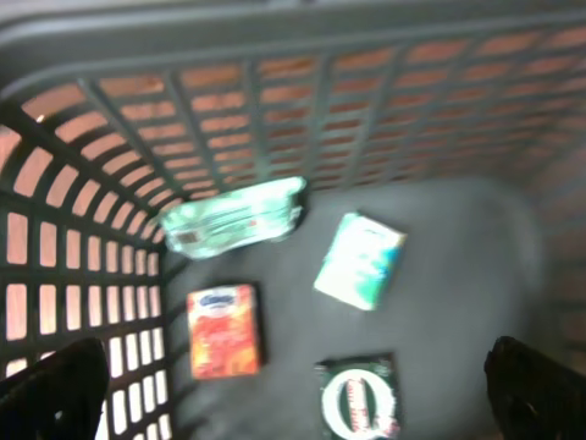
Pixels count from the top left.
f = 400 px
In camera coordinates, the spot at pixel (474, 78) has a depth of 21.3 centimetres.
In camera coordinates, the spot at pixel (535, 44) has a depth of 18.9 centimetres.
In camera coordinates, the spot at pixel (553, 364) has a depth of 7.4 centimetres.
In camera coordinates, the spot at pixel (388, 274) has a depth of 37.2 centimetres.
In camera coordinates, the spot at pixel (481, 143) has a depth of 31.0 centimetres.
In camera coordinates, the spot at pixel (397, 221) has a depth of 38.2 centimetres.
